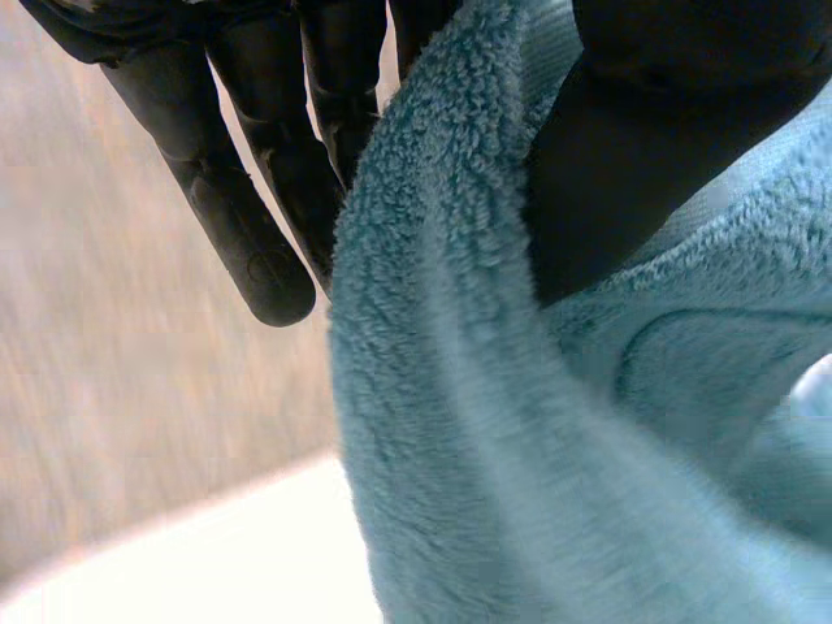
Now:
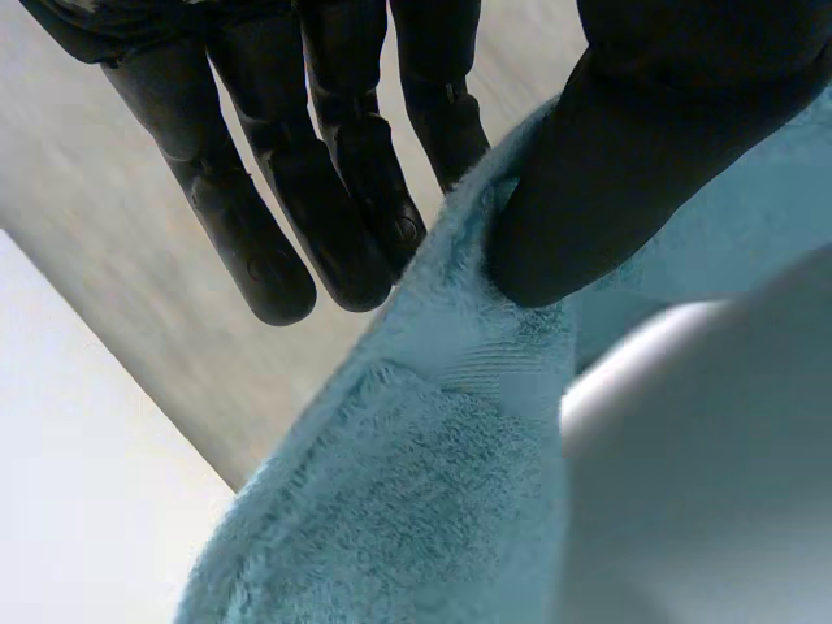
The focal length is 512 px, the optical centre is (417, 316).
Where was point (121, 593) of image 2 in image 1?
out of view
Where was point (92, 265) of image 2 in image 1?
out of view
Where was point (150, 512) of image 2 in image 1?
out of view
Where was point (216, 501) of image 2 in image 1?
out of view
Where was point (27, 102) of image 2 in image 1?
out of view
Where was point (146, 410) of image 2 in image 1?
out of view
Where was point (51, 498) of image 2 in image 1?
out of view
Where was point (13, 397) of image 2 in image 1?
out of view
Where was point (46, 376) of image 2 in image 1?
out of view
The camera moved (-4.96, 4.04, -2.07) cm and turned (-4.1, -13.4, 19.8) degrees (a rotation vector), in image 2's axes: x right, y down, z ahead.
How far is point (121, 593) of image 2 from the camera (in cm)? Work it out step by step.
Same point in image 1: out of view, so can't triangulate
Estimated depth ≈ 39.0 cm
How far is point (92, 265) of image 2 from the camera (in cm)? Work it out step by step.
Same point in image 1: out of view, so can't triangulate
Estimated depth ≈ 60.5 cm
